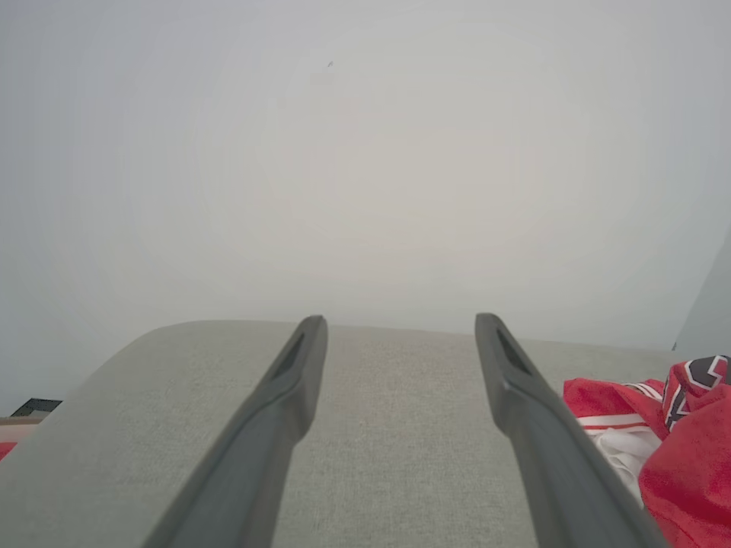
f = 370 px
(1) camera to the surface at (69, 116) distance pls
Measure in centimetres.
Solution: 55.2 cm
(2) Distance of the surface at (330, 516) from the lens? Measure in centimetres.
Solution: 27.0 cm
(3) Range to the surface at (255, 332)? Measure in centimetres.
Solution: 49.4 cm
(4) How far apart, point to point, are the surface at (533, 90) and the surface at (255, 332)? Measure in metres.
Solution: 0.523 m
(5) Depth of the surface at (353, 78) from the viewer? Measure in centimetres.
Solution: 52.7 cm
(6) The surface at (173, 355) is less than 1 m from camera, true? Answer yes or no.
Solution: Yes
